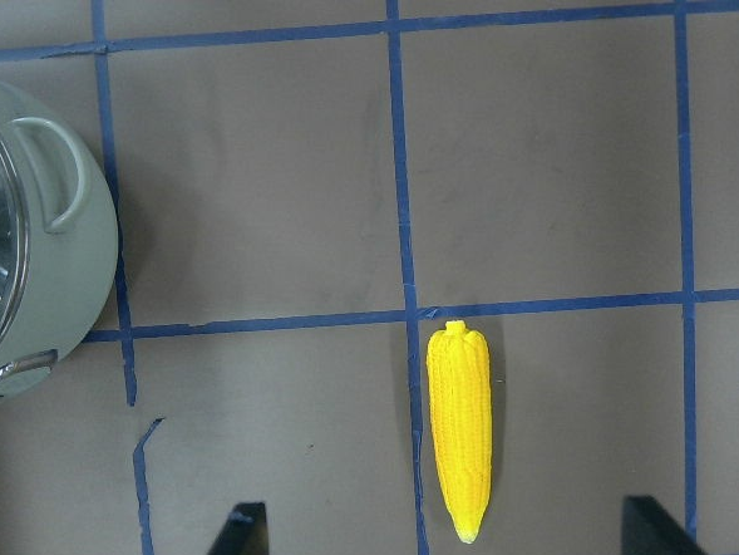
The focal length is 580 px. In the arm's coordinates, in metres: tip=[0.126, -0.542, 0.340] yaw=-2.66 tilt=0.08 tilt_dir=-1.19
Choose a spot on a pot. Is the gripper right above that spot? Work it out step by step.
Pot: pixel (57, 239)
Spot straight below the gripper: (412, 361)
Offset right in the image ≈ -0.234 m
Offset up in the image ≈ 0.099 m
Image right, in the arm's axes = (cos(yaw), sin(yaw)) = (cos(-2.66), sin(-2.66)) = (-0.886, -0.463)
Image up, in the arm's axes = (-sin(yaw), cos(yaw)) = (0.463, -0.886)
Move = offset right × image right + offset up × image up = -0.234 × (-0.886, -0.463) + 0.099 × (0.463, -0.886) = (0.253, 0.021) m
Goal = tip + move = (0.126, -0.542) + (0.253, 0.021) = (0.379, -0.521) m
Length of the move = √(0.253² + 0.021²) = 0.254 m
Lined up (within 0.02 m)? 0.254 ≥ 0.02, so no
